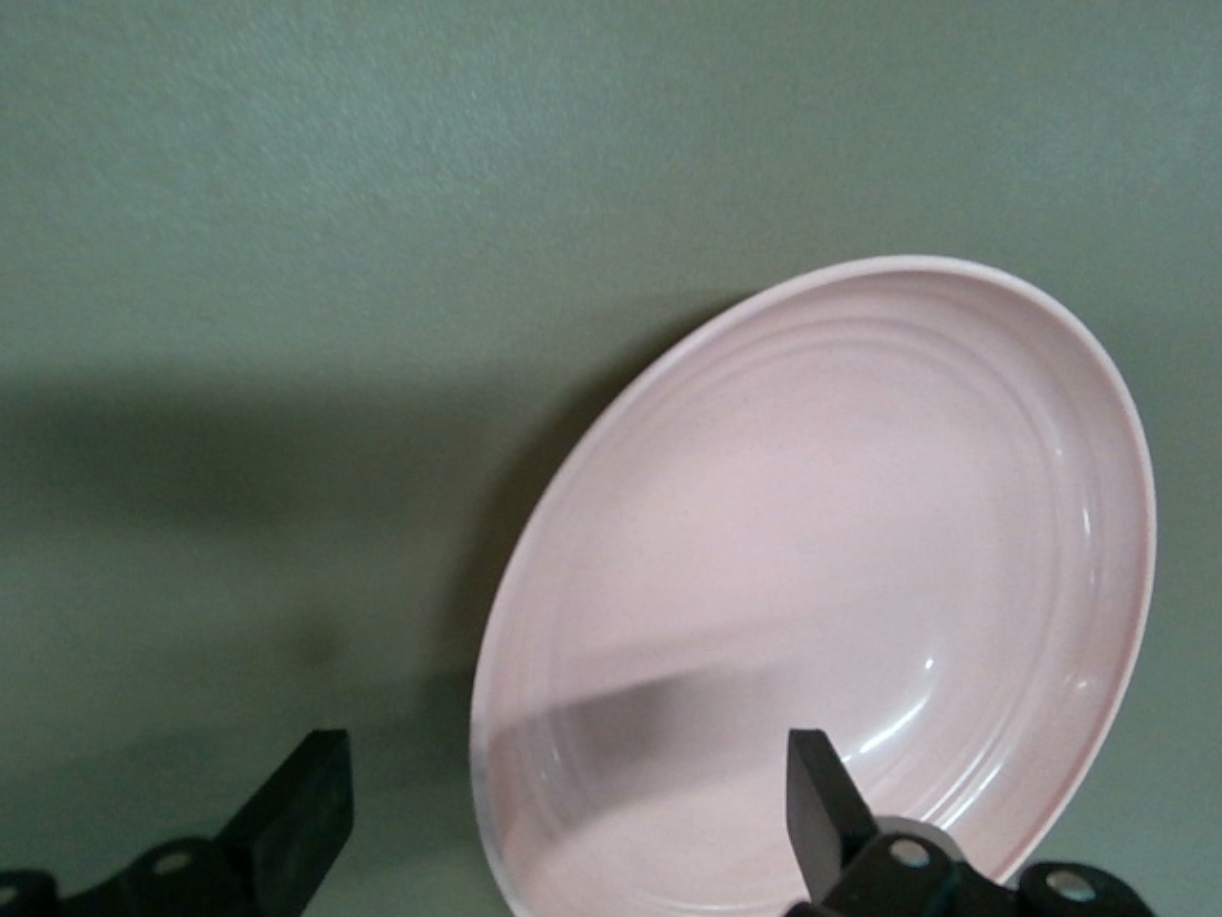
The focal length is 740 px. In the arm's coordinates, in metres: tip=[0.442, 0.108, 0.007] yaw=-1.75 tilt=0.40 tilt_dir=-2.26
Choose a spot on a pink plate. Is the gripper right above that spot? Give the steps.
Pink plate: at (860, 516)
Going straight down, the gripper lands at: (562, 729)
Error right in the picture: about 0.087 m
Error up in the picture: about 0.037 m
Picture right, in the arm's axes = (cos(yaw), sin(yaw)) = (cos(-1.75), sin(-1.75)) = (-0.178, -0.984)
Picture up, in the arm's axes = (-sin(yaw), cos(yaw)) = (0.984, -0.178)
Move = error right * picture right + error up * picture up = 0.087 * (-0.178, -0.984) + 0.037 * (0.984, -0.178) = (0.021, -0.092) m
Goal = tip + move = (0.442, 0.108) + (0.021, -0.092) = (0.463, 0.016) m
Length of the move = sqrt(0.021^2 + (-0.092)^2) = 0.094 m
Lined up (within 0.02 m)? 0.094 >= 0.02, so no
